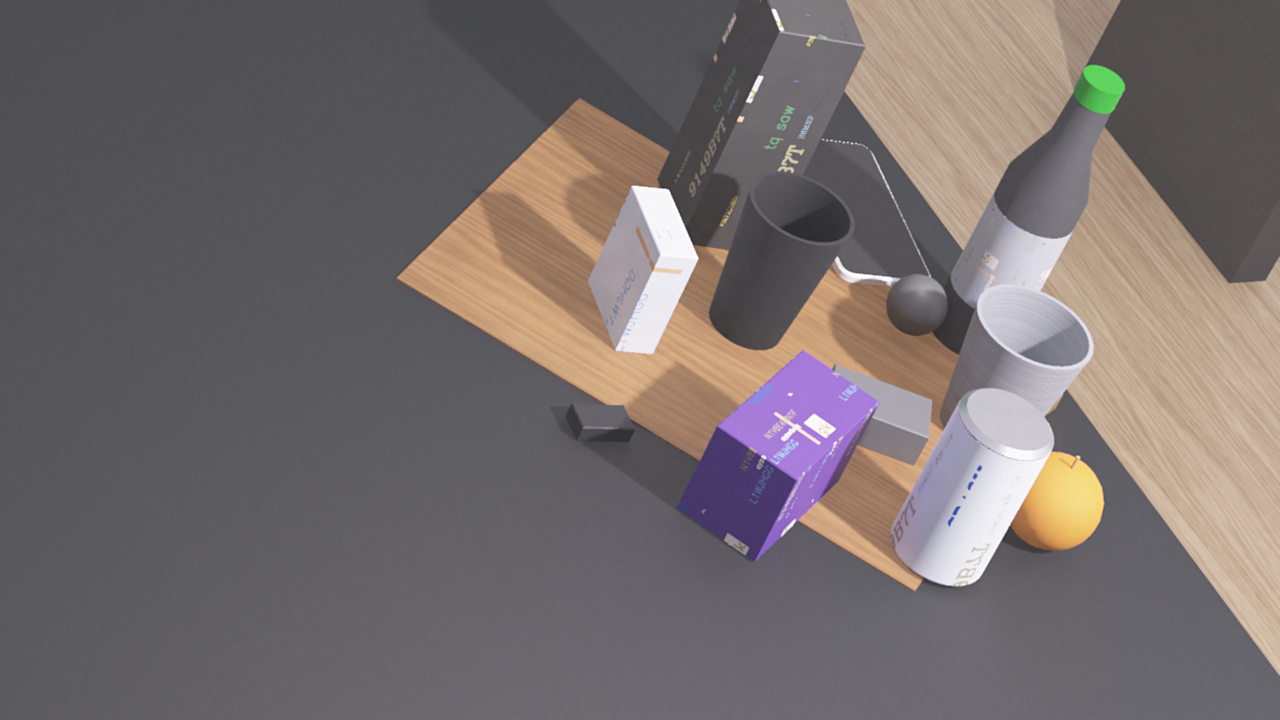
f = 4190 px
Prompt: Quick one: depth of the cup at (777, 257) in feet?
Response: approximately 9 feet

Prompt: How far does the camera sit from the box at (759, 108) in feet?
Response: approximately 9 feet

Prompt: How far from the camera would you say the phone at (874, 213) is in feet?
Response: approximately 10 feet

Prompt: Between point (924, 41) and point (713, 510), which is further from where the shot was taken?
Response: point (924, 41)

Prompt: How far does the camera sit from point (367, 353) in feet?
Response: approximately 9 feet

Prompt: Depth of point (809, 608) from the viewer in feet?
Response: approximately 9 feet

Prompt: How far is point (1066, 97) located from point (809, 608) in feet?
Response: approximately 6 feet

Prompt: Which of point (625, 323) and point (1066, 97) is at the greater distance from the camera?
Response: point (1066, 97)

